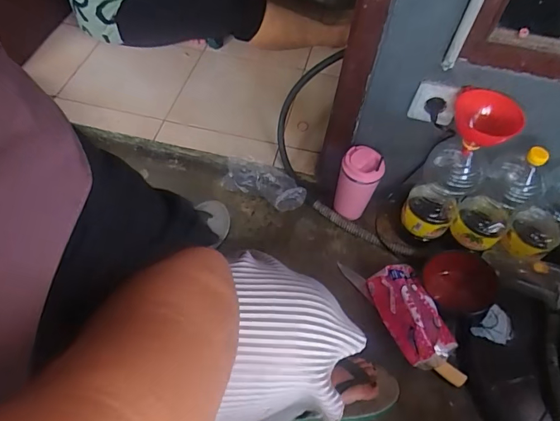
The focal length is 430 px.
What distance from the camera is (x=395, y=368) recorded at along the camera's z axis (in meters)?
0.820

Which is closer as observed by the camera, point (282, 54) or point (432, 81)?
point (432, 81)

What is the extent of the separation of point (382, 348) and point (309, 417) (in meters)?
0.215

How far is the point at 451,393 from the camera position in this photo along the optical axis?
785 mm

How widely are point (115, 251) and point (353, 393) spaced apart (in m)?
0.601

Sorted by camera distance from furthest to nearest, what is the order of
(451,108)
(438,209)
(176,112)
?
(176,112)
(438,209)
(451,108)

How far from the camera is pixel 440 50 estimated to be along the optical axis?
688 millimetres

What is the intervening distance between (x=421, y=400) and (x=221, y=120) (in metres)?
0.757

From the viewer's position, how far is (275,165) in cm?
100.4

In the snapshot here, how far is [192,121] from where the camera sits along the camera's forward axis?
1.050 meters

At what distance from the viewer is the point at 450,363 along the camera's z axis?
0.787m

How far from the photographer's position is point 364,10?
2.158 feet

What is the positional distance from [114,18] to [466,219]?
97.2 centimetres

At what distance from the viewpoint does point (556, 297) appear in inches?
31.33

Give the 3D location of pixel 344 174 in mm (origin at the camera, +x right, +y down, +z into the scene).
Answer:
(128, -71, 850)

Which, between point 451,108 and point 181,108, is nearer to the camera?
point 451,108

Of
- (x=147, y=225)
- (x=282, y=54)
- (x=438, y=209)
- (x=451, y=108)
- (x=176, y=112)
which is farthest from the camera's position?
(x=282, y=54)

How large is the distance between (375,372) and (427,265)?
0.284 m

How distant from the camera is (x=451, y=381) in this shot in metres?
0.780

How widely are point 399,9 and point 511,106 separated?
0.237 metres

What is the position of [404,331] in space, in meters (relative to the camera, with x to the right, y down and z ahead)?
(0.228, 0.222, 0.781)

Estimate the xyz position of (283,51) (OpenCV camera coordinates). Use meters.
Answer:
(0.009, -0.445, 1.198)

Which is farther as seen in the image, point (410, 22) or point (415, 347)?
point (415, 347)
